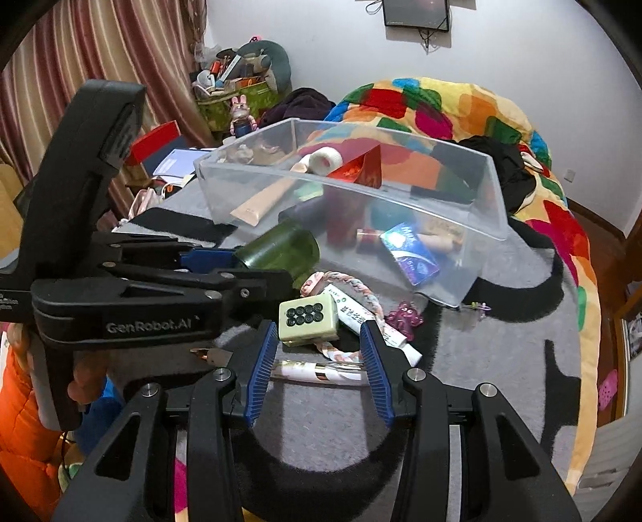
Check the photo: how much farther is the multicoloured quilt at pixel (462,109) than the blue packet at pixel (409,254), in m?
0.441 m more distance.

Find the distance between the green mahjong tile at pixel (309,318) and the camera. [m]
I'd say 0.140 m.

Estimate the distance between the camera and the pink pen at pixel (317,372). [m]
About 0.126 m.

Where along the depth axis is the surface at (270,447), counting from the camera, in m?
0.106 m from the camera.

